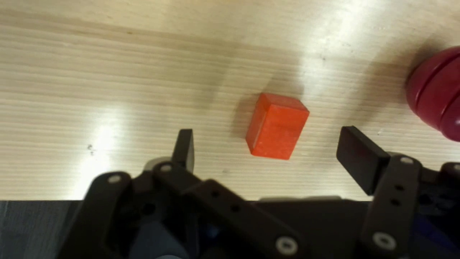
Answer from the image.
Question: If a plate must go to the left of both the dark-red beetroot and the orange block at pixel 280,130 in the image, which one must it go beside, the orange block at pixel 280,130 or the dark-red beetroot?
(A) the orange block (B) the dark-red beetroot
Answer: (A)

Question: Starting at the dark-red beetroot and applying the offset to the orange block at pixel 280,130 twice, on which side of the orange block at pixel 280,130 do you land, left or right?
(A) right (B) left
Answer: (B)

